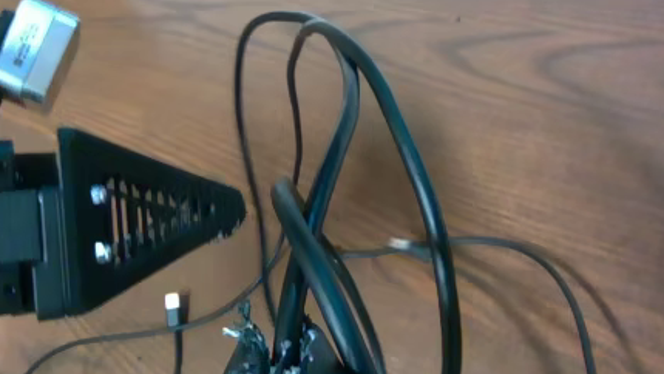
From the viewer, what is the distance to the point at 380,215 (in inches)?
17.42

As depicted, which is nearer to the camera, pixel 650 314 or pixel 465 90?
pixel 650 314

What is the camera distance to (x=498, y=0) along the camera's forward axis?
536 mm

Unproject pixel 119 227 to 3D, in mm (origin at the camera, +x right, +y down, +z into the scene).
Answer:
(-78, 15, 175)

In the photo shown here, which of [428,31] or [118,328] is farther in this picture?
[428,31]

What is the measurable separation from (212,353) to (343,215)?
16.5cm

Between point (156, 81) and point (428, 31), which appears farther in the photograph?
point (156, 81)

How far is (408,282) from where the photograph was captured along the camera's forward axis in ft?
1.327

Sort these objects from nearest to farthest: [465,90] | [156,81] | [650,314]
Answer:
1. [650,314]
2. [465,90]
3. [156,81]

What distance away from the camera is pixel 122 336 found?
0.449 metres

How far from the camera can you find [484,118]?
1.525 feet

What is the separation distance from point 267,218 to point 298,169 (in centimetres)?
5.9

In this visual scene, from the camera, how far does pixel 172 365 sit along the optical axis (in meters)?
0.421

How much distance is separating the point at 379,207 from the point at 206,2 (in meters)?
0.443

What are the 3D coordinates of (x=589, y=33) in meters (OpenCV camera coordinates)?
(0.229, -0.139, 0.481)

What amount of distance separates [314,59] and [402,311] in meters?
0.308

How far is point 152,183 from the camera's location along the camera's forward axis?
185mm

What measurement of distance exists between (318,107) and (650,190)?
0.294 meters

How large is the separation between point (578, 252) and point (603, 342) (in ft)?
0.210

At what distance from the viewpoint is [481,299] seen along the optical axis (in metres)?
0.383

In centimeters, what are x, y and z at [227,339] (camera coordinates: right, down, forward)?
(-9.0, 13.0, 42.0)

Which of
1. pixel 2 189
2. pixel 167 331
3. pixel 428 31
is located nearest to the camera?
pixel 2 189

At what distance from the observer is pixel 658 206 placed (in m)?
0.384
